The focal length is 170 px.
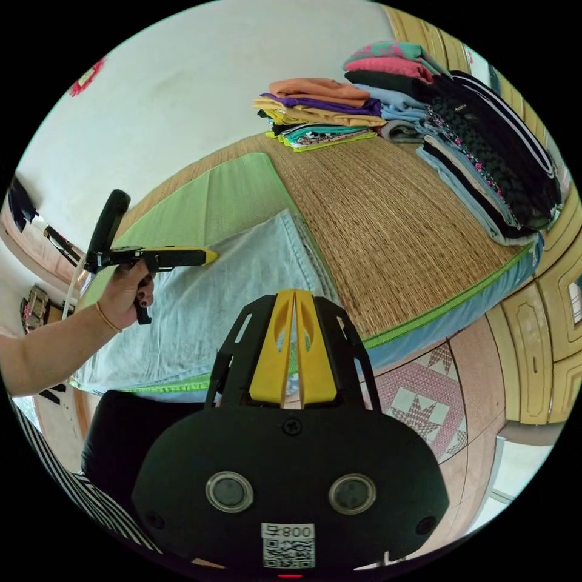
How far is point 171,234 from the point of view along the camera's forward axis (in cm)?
46.9

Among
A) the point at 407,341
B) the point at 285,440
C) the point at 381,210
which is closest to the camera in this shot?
the point at 285,440

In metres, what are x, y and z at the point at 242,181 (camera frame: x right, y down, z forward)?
(-0.171, -0.385, 0.482)

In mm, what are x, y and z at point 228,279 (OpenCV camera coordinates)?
(-129, -35, 321)

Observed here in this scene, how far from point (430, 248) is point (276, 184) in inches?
16.80

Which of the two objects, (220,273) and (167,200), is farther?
(167,200)

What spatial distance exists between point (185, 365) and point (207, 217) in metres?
0.403

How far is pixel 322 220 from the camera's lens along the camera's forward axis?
1.120 ft

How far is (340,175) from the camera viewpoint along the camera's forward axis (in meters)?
0.401

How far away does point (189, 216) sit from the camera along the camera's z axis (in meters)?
0.477

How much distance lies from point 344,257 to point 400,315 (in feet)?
0.455

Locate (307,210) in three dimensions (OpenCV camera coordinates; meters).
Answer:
(0.030, -0.197, 0.363)

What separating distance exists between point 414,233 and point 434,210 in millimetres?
124

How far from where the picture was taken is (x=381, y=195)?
1.123 feet

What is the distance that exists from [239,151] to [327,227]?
28.83 inches

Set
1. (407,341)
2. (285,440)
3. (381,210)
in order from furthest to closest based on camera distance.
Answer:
(381,210) > (407,341) > (285,440)

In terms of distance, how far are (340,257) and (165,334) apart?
0.391 meters

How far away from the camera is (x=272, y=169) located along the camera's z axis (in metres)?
0.476

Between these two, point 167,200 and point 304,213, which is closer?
point 304,213

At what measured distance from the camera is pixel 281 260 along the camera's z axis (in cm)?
30.2

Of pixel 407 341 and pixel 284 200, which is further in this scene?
pixel 284 200

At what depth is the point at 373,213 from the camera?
32.4 centimetres

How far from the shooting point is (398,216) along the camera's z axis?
0.309 meters
